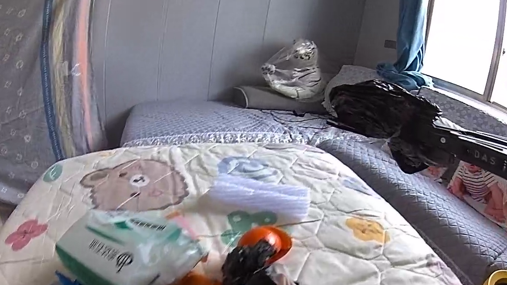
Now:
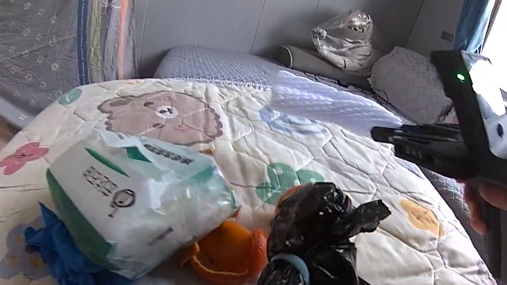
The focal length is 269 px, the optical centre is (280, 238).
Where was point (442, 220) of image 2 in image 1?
[388, 227]
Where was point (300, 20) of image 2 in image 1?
[249, 58]
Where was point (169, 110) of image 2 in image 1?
[141, 178]
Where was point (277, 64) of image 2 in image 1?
[234, 106]
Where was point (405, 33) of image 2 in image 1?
[350, 50]
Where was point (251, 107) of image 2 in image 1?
[210, 163]
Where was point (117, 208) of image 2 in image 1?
[122, 266]
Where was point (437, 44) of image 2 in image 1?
[382, 54]
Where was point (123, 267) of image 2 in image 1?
out of view
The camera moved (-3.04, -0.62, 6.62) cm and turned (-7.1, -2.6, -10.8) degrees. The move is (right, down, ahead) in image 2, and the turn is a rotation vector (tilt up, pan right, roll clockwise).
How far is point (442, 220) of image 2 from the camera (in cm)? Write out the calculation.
Same point in image 1: (388, 227)
Lens distortion: too large to triangulate
Depth ~ 32.0 cm
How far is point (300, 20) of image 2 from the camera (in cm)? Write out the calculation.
Same point in image 1: (249, 58)
Lens distortion: too large to triangulate
Depth ~ 148.2 cm
